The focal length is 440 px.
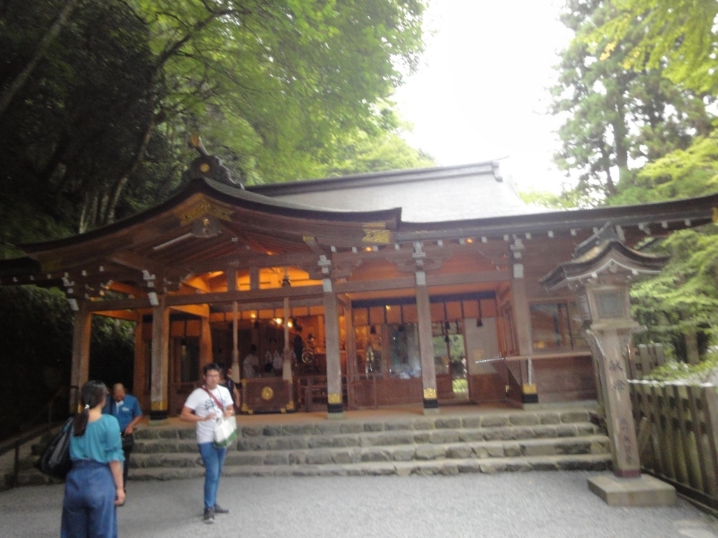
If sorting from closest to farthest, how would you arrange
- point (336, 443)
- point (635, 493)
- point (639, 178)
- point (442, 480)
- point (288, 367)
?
point (635, 493)
point (442, 480)
point (336, 443)
point (288, 367)
point (639, 178)

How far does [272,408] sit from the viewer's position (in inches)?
416

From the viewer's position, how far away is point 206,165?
8.85m

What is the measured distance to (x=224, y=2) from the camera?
11719mm

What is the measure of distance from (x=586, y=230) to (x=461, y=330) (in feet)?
13.6

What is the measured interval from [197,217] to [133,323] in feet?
29.7

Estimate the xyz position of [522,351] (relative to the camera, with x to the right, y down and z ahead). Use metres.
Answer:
(3.17, 1.60, 8.64)

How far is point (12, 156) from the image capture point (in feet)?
40.7

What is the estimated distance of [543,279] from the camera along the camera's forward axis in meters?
6.66

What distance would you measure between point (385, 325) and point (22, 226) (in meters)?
10.5

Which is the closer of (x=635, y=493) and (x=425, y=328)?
(x=635, y=493)

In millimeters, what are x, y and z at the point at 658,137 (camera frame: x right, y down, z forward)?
(9862, -4336, 14633)

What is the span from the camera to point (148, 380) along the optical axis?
479 inches

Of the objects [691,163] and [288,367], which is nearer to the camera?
[288,367]

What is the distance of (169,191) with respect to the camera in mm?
15516

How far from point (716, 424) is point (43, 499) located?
8.71 meters

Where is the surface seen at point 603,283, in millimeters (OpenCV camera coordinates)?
(3130, 184, 5684)

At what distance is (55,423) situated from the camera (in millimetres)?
11289

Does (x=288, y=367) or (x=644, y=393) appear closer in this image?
(x=644, y=393)

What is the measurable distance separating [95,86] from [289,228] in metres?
7.35

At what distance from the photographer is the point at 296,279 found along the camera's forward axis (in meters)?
11.1

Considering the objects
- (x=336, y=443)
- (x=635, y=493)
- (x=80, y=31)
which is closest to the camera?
(x=635, y=493)

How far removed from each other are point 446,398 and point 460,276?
3933 mm
